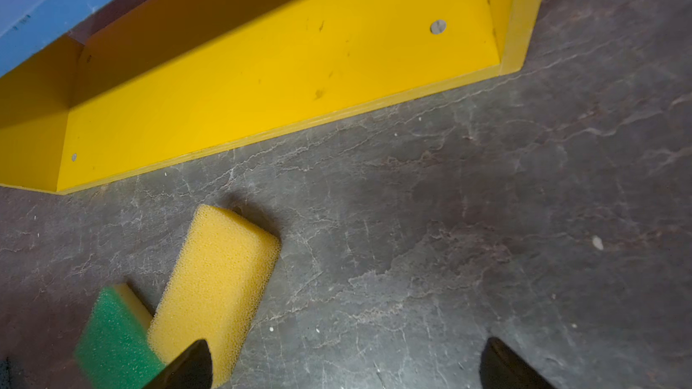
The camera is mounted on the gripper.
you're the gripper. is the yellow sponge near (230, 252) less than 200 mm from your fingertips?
yes
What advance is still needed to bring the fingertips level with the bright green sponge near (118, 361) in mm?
92 mm
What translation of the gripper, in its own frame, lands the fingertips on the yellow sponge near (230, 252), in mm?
left: 81 mm, down: 36 mm, forward: 102 mm
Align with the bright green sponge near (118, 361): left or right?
left
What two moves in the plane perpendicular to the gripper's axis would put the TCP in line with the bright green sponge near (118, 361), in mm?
left: 190 mm, down: 135 mm
